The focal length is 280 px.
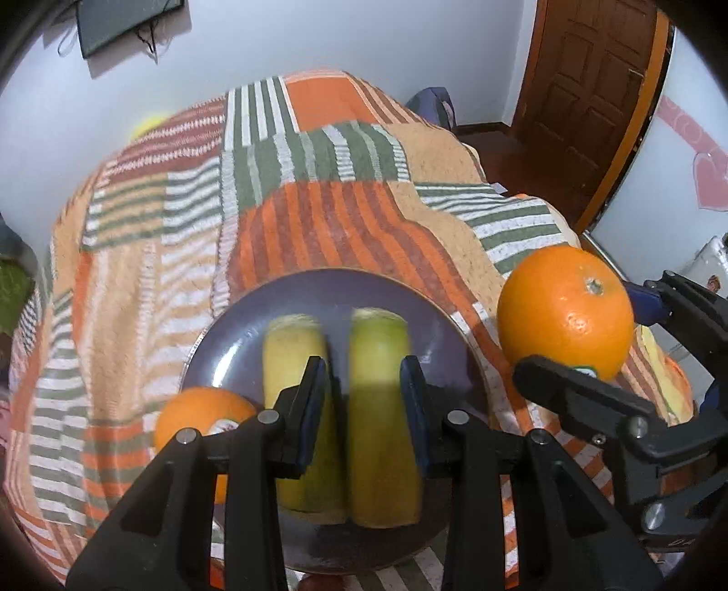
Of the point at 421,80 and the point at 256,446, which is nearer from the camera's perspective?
the point at 256,446

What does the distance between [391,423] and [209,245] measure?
0.218 m

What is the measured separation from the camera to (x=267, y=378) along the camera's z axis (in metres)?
0.136

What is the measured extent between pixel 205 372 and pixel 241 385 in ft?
0.088

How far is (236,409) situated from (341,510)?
0.074 metres

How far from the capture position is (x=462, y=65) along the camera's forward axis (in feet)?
3.652

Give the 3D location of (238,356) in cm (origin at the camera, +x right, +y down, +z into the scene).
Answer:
(-8.0, 4.0, 16.2)

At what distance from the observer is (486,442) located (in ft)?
0.209

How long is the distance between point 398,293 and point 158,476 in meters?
0.154

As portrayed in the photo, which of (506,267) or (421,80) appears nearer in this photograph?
(506,267)

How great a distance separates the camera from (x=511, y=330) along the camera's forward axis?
0.292 ft

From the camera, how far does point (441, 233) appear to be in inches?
8.81

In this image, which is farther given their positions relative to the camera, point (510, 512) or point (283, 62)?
point (283, 62)

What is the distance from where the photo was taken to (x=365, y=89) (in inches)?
15.38

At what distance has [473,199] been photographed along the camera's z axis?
0.970ft

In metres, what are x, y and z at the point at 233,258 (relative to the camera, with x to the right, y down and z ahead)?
(-0.108, -0.028, 0.210)

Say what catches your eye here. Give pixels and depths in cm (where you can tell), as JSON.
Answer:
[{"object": "purple plate", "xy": [436, 318], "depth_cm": 16.2}, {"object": "wood door", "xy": [587, 91]}, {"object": "sticker", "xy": [224, 427]}, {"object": "striped blanket", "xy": [318, 218], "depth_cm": 25.3}]

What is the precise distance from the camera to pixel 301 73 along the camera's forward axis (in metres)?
0.405
